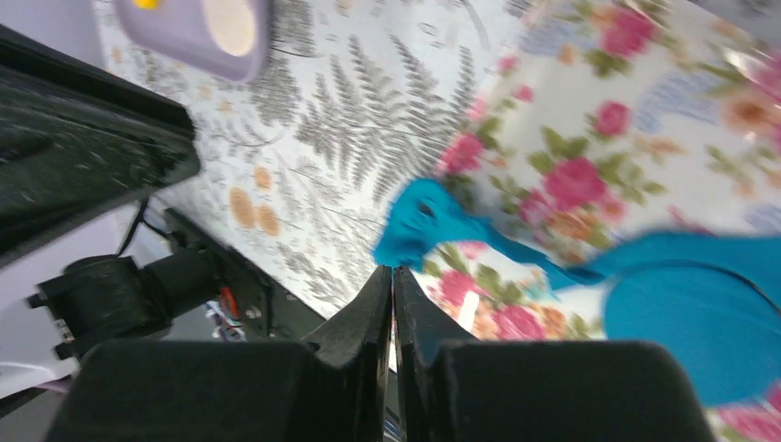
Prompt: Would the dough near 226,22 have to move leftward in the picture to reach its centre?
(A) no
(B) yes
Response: (A)

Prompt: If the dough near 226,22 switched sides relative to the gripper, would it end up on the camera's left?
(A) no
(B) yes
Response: (A)

